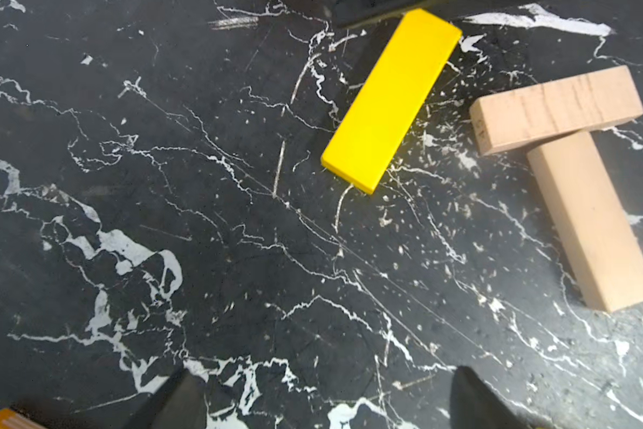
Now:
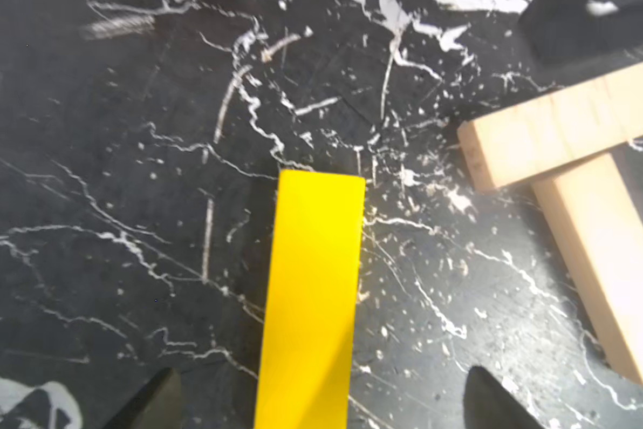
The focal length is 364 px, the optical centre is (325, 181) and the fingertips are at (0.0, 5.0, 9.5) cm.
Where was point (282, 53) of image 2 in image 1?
[343, 46]
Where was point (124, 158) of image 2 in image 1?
[229, 108]
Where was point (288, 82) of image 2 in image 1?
[345, 66]
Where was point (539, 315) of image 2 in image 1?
[527, 255]
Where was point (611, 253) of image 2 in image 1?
[584, 206]
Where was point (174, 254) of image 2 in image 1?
[255, 175]
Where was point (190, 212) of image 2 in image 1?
[269, 148]
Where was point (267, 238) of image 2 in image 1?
[321, 168]
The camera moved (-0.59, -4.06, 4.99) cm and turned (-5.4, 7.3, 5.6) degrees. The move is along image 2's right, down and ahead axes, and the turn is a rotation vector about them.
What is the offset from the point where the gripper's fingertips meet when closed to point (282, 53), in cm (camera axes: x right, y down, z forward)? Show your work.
In image 1: (343, 46)
Lens distortion: small, but non-square pixels can throw off triangulation
Depth: about 14.3 cm
Right of the camera: about -1.7 cm
Down from the camera: about -4.7 cm
Offset = (right, down, depth) - fingertips = (-1.7, -4.7, 14.3) - (0.0, 5.0, 9.5) = (-1.7, -9.7, 4.8) cm
If I closed now, would that point be between the fingertips? no
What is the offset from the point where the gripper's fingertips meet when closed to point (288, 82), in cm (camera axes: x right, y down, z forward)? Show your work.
In image 1: (345, 66)
Lens distortion: small, but non-square pixels can throw off triangulation
Depth: about 14.2 cm
Right of the camera: about -1.5 cm
Down from the camera: about -3.6 cm
Offset = (right, down, depth) - fingertips = (-1.5, -3.6, 14.2) - (0.0, 5.0, 9.5) = (-1.5, -8.6, 4.7) cm
If I closed now, would that point be between the fingertips? no
